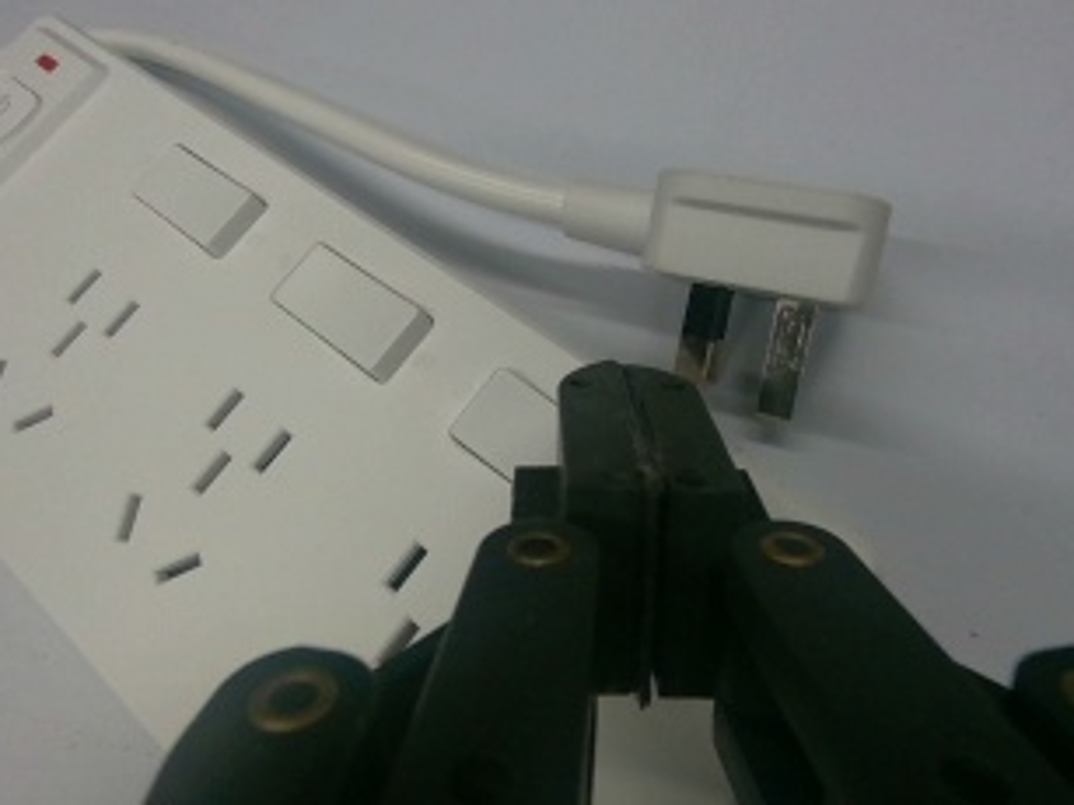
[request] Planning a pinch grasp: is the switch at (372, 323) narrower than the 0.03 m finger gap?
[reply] Yes.
